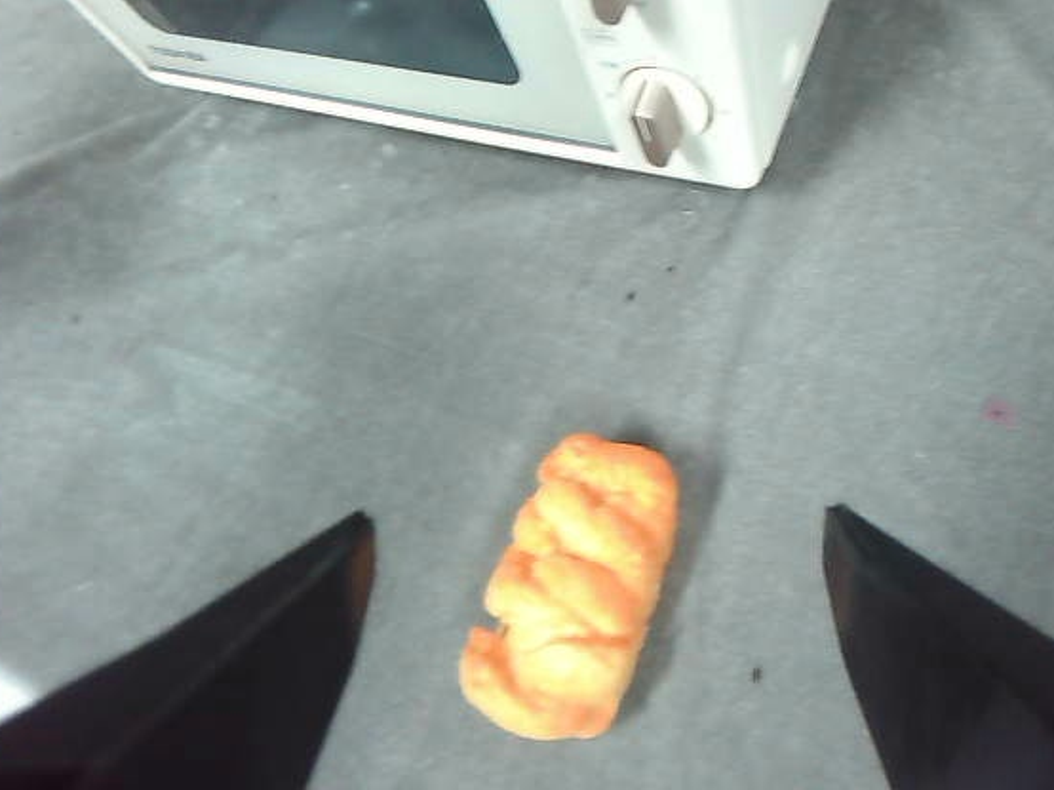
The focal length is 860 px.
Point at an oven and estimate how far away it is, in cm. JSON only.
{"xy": [545, 10], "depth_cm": 31.2}
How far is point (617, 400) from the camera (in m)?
0.366
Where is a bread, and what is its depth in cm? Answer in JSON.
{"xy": [571, 587], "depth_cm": 29.2}
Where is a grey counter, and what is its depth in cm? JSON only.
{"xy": [961, 355], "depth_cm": 33.8}
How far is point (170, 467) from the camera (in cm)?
40.6
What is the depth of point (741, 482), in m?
0.338
